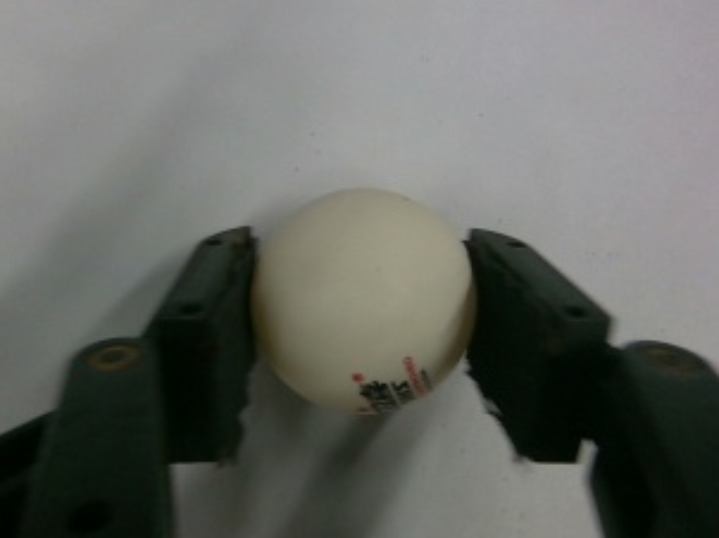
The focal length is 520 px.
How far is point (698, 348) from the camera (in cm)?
12.1
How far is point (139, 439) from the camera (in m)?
0.055
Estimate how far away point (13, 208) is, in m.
0.110
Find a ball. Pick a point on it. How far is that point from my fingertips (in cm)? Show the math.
Where the fingertips would meet: pixel (356, 287), depth ~ 11.4 cm
Ball: pixel (363, 282), depth ~ 7.5 cm
Forward = object depth - fingertip depth = 7.5 - 11.4 = -3.9 cm
Right of the fingertips ~ -0.2 cm
Down from the fingertips ~ -0.3 cm
Total distance = sqrt(forward**2 + right**2 + down**2) = sqrt((-3.9)**2 + (-0.2)**2 + (-0.3)**2) = 3.9 cm
